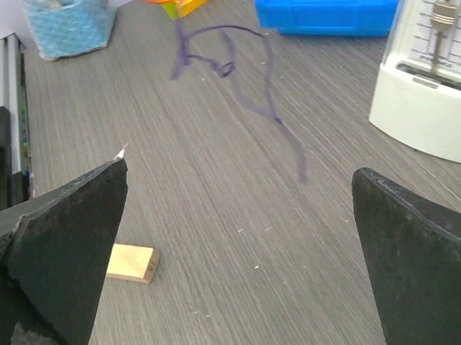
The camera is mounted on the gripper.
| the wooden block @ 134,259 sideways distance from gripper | left 8.6cm |
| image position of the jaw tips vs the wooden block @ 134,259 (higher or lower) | higher |
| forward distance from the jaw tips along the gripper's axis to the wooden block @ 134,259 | 3.6cm |
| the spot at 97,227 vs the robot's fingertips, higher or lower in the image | lower |
